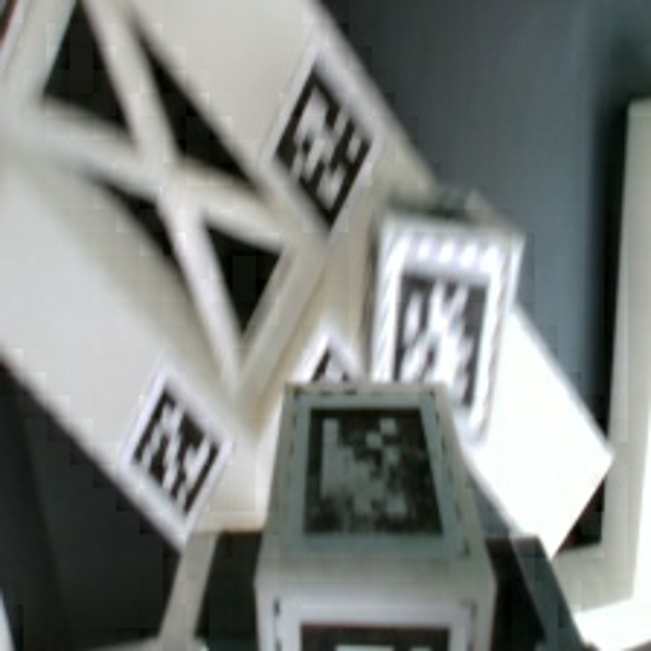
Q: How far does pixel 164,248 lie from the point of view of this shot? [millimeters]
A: Around 226 mm.
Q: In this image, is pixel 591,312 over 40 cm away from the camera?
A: No.
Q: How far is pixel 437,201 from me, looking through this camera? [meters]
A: The camera is 0.128 m from pixel 437,201.
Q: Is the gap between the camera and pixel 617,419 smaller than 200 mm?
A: No.
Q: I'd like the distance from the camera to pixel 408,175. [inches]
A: Close to 5.2 in.
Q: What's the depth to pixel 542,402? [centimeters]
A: Around 14.8 cm.
